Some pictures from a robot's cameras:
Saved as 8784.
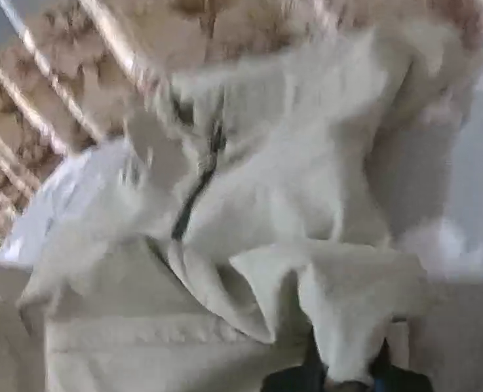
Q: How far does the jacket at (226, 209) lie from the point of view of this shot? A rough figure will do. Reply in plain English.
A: Somewhere near 244 mm.
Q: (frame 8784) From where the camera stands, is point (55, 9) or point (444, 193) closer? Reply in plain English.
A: Should be point (444, 193).
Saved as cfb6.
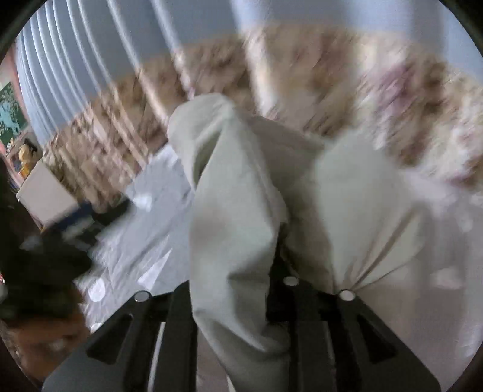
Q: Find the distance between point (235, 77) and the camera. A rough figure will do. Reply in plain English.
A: Estimated at 391 mm.
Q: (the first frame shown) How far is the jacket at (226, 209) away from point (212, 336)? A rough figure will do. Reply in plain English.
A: 89 mm or so.
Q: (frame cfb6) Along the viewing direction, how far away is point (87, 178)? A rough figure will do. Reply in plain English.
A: The depth is 1017 mm.
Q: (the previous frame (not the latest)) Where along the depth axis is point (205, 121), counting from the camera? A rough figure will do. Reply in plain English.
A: Its depth is about 333 mm.
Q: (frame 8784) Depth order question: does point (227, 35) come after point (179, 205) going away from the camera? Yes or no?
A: Yes.
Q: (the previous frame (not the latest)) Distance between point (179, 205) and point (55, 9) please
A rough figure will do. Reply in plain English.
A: They're about 469 mm apart.
